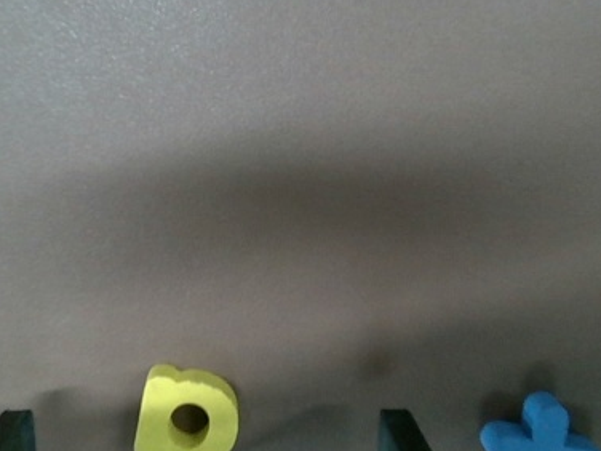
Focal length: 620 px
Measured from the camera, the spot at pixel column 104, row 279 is 16 cm away.
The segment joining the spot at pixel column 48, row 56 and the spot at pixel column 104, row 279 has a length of 6 cm.
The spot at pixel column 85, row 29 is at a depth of 14 cm.
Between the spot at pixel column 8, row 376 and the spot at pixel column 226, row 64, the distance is 10 cm.
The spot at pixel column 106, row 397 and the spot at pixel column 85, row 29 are 9 cm apart.
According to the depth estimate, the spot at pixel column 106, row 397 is 16 cm from the camera.
